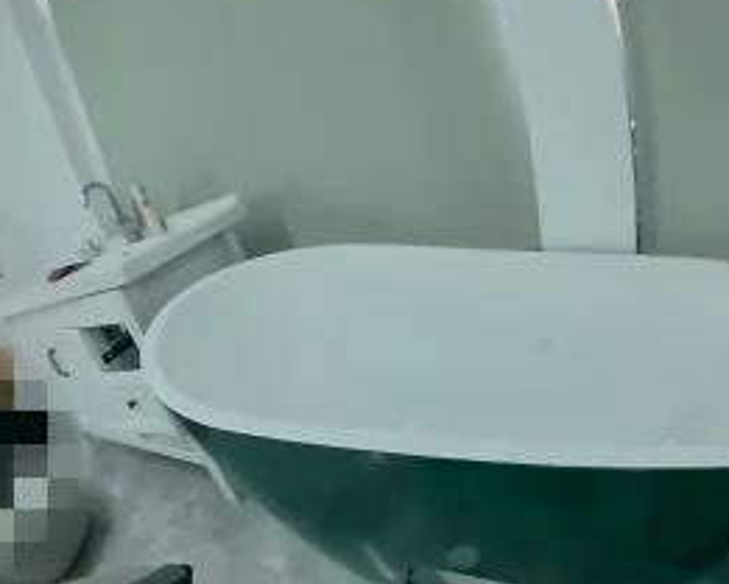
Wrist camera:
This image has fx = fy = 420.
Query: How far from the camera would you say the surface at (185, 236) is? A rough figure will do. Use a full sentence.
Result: The surface at (185, 236) is at a depth of 102 centimeters.
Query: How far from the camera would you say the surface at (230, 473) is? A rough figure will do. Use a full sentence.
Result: The surface at (230, 473) is at a depth of 59 centimeters.
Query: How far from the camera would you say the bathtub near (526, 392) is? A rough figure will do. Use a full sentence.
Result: The bathtub near (526, 392) is at a depth of 94 centimeters.
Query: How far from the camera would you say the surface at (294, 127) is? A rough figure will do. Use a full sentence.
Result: The surface at (294, 127) is at a depth of 120 centimeters.
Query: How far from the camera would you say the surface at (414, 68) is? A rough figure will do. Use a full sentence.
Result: The surface at (414, 68) is at a depth of 101 centimeters.
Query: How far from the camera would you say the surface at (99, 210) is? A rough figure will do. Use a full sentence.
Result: The surface at (99, 210) is at a depth of 150 centimeters.
